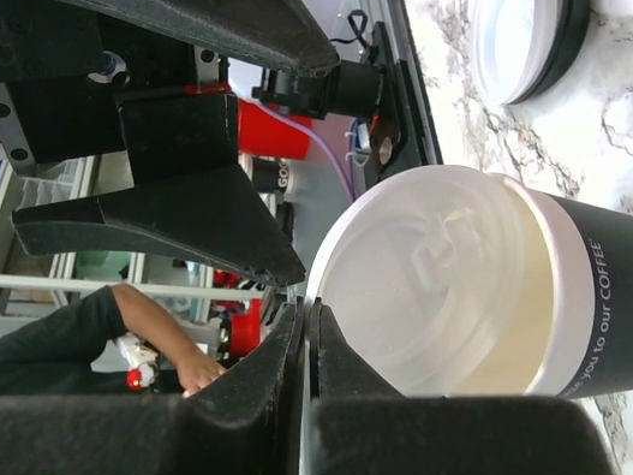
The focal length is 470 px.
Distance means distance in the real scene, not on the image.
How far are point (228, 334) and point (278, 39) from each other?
109.8 centimetres

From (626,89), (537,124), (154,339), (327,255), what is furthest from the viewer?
(154,339)

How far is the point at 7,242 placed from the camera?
2.166 m

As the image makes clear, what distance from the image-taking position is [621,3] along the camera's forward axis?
0.825 ft

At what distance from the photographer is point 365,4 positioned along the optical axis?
66.9 centimetres

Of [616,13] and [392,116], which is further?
[392,116]

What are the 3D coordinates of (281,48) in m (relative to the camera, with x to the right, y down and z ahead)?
(-0.009, -0.047, 0.119)

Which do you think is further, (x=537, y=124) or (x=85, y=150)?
(x=537, y=124)

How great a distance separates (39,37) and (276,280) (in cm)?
11.5

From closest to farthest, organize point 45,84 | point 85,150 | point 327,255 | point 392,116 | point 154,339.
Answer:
1. point 327,255
2. point 45,84
3. point 85,150
4. point 392,116
5. point 154,339

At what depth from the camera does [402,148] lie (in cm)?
50.2

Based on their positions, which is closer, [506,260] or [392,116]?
[506,260]

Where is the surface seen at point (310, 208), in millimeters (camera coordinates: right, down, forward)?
(-10, -52, 869)

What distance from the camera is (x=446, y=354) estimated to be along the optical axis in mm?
161

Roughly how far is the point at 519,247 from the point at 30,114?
0.189m

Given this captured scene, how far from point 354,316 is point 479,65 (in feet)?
0.886

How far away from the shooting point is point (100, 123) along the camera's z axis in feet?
0.671

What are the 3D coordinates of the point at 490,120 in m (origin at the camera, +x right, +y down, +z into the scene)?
(0.133, -0.089, 0.357)

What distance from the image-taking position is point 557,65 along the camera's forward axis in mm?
276

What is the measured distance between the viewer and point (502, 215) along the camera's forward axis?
15.4cm

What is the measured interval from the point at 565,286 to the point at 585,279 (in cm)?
1.1

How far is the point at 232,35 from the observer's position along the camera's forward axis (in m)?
0.121

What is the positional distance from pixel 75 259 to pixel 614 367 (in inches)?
90.84
